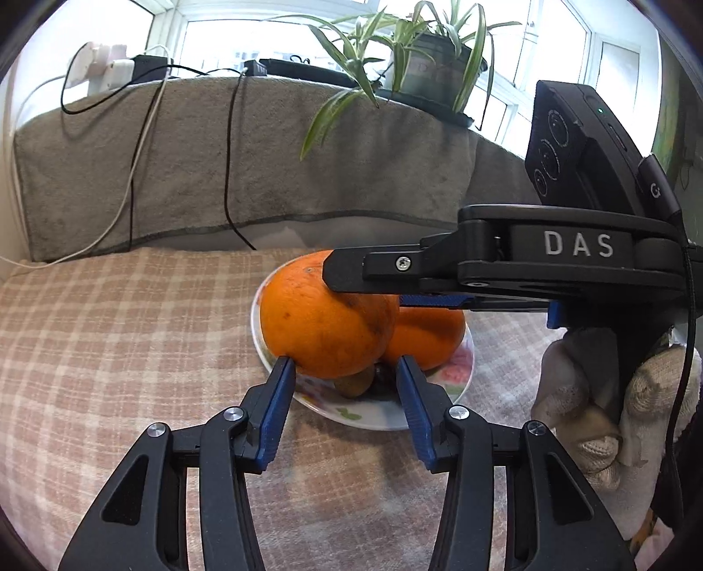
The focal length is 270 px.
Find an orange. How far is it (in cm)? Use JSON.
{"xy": [333, 336], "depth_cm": 11.3}
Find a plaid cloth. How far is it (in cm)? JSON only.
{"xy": [176, 322], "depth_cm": 19.6}
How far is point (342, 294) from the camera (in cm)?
11.8
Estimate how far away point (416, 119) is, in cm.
27.1
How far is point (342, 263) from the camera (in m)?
0.110
